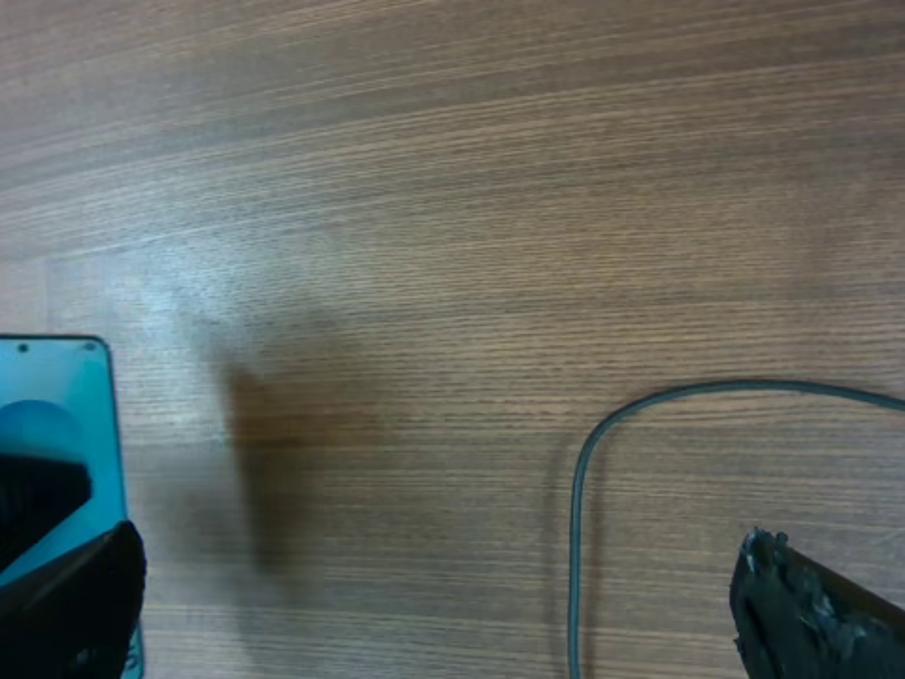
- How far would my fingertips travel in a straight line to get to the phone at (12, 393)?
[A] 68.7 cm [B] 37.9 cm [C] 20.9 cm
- [C]
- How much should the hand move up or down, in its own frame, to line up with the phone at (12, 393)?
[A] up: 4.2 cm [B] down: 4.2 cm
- [B]
